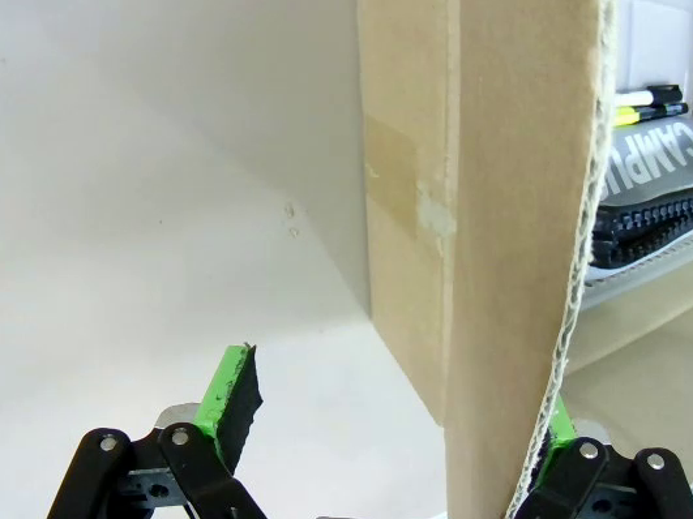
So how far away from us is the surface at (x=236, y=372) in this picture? around 12.8 centimetres
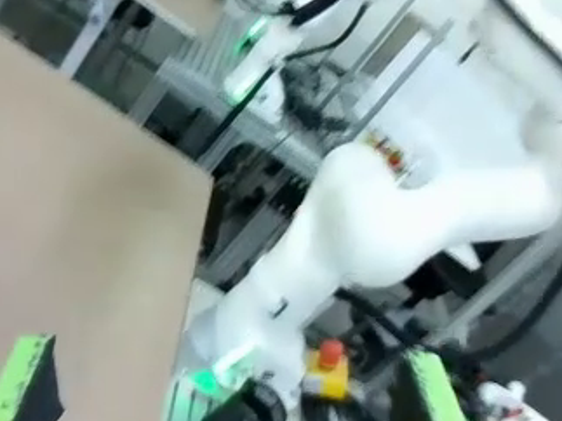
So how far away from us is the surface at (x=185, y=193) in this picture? around 99.0 centimetres
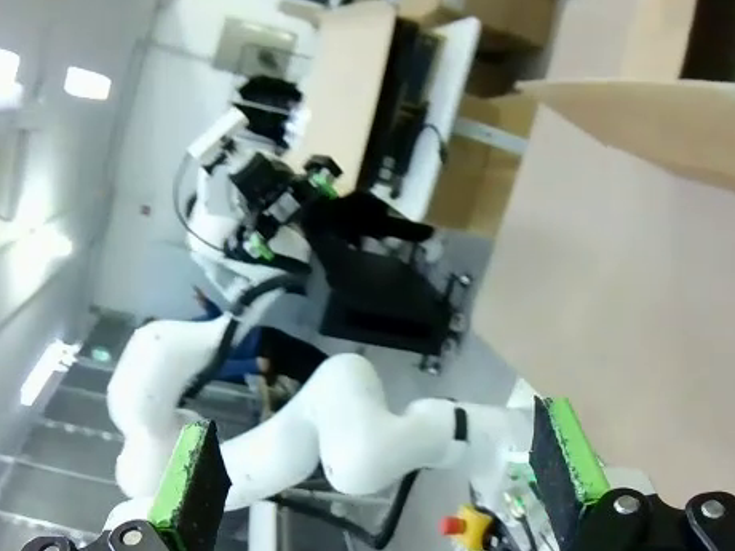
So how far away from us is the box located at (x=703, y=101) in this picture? around 30.3 centimetres
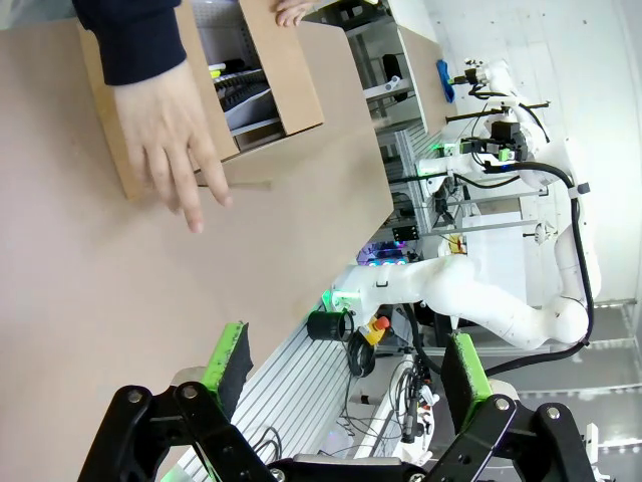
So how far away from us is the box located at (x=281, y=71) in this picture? around 52.4 centimetres
